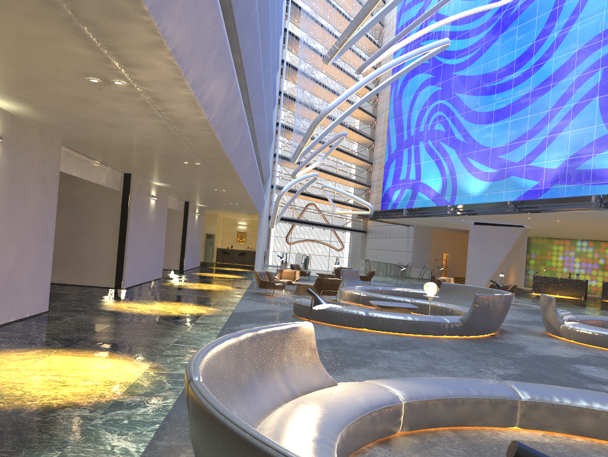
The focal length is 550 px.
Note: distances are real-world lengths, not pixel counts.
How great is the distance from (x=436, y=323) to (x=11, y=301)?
26.7ft

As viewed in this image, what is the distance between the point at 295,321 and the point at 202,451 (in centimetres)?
989

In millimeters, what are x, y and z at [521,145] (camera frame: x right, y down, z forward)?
(11349, -4323, 28743)

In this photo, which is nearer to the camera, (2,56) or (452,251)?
(2,56)

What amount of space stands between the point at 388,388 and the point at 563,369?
533 cm

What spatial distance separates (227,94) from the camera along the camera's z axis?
8481 mm

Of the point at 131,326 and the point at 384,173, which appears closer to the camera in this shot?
the point at 131,326

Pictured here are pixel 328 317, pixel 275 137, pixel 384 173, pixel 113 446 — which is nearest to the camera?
pixel 113 446

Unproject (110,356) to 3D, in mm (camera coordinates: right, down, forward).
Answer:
(-2631, 1742, 7376)

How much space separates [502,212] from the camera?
1119 inches

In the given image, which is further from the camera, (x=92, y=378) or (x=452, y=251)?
(x=452, y=251)

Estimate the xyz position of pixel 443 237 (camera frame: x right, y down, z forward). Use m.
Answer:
(12.55, 0.81, 49.20)

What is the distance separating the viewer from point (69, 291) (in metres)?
14.6

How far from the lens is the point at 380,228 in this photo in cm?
5663

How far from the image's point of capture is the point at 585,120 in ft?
82.0

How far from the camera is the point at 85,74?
20.6 feet

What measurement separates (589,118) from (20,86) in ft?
80.2

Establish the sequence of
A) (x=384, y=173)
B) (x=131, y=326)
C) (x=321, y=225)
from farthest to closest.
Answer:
(x=321, y=225), (x=384, y=173), (x=131, y=326)

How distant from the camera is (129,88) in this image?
674 cm

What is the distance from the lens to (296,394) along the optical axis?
473cm

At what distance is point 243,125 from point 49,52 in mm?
5801

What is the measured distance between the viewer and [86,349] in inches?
304

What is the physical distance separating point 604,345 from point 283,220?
36.1 m
